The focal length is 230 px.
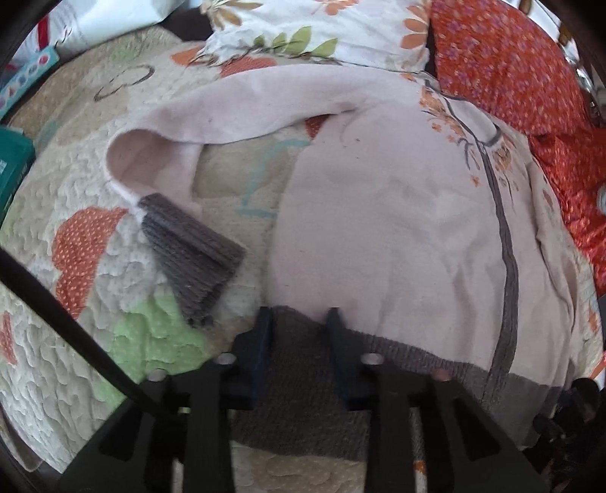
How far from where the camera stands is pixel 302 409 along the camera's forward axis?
100 millimetres

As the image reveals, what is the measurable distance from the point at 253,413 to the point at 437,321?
127mm

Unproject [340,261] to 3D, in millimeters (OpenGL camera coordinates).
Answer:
(25, -5, -143)

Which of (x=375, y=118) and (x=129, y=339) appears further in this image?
(x=375, y=118)

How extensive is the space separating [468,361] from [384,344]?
0.077m

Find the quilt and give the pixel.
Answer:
[87,310]

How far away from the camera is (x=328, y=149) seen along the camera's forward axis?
0.191m

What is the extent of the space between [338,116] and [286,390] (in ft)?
0.801

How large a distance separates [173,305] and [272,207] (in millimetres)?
92

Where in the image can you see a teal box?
(11, 167)

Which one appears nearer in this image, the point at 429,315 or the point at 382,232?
the point at 429,315

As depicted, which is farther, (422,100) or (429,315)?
(422,100)

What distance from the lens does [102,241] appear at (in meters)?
0.118

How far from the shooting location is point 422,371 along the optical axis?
114 millimetres

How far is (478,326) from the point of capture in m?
0.133

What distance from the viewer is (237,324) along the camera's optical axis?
4.62 inches

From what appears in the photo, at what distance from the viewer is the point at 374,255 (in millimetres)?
148

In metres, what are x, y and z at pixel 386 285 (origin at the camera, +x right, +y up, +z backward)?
(0.055, -0.020, -0.139)

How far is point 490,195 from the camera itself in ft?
0.651
